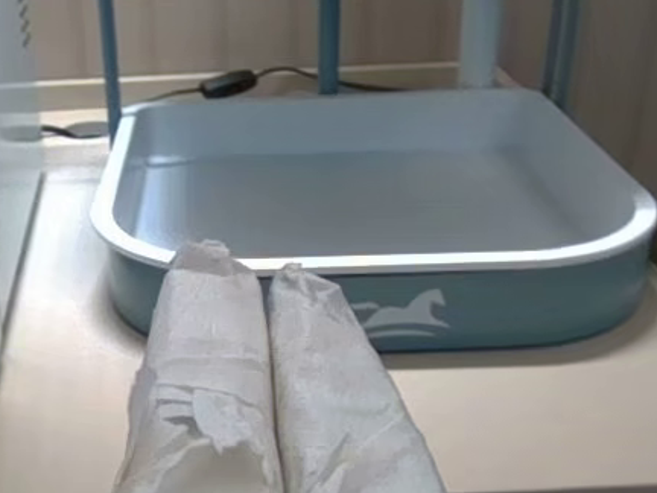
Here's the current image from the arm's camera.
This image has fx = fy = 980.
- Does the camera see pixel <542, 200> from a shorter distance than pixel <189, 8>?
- Yes
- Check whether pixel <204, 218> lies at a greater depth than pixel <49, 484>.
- Yes
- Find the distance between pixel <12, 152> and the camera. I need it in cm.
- About 63.5 centimetres
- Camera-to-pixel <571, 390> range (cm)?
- About 54.4 centimetres
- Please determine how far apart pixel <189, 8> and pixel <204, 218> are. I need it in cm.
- About 36.6 centimetres
